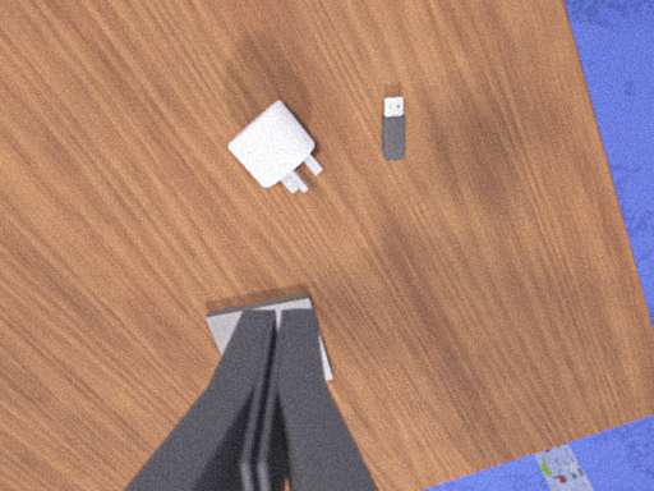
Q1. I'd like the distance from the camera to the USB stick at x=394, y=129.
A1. 29.7 centimetres

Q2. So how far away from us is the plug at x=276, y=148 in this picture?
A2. 27.3 centimetres

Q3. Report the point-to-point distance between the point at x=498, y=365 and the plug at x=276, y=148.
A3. 28.8 centimetres

